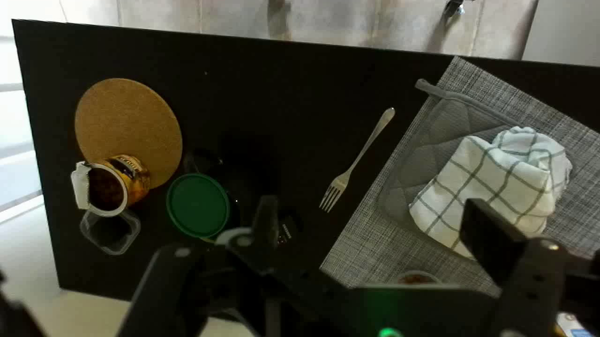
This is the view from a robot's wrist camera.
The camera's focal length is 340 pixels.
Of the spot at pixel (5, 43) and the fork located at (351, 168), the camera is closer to the fork located at (351, 168).
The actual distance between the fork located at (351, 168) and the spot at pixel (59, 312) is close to 624 mm.
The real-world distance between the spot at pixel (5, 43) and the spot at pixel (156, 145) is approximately 618 mm.
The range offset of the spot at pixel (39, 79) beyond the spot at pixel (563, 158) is 157 mm.
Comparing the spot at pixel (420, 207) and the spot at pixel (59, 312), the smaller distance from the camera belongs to the spot at pixel (420, 207).
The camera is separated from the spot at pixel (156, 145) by 560 mm.
